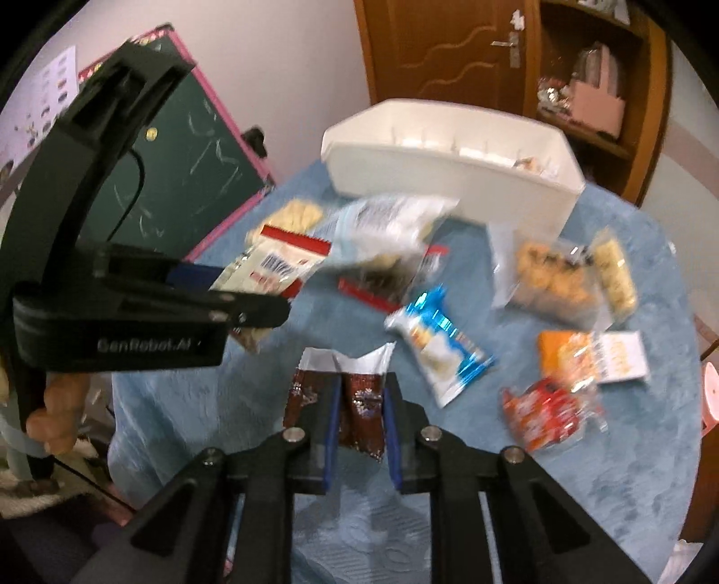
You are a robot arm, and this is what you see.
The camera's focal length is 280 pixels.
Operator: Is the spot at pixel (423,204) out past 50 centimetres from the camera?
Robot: No.
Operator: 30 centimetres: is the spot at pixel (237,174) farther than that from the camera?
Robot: Yes.
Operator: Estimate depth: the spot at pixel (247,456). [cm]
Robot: 6.6 centimetres.
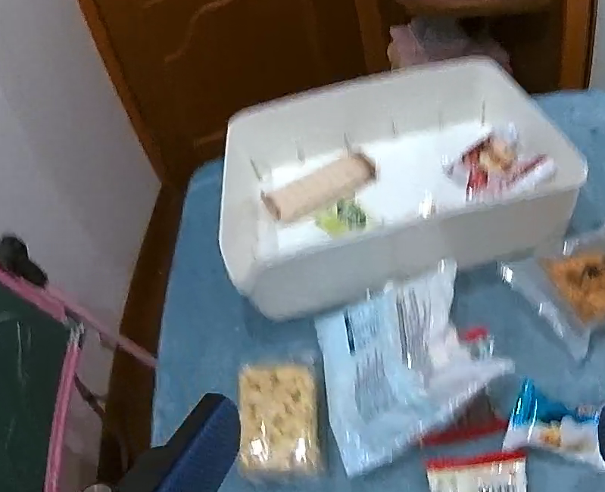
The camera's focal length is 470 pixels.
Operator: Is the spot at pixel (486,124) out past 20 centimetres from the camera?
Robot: Yes.
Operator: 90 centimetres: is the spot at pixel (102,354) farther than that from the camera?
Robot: Yes.
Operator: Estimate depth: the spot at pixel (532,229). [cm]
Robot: 36.0 centimetres.
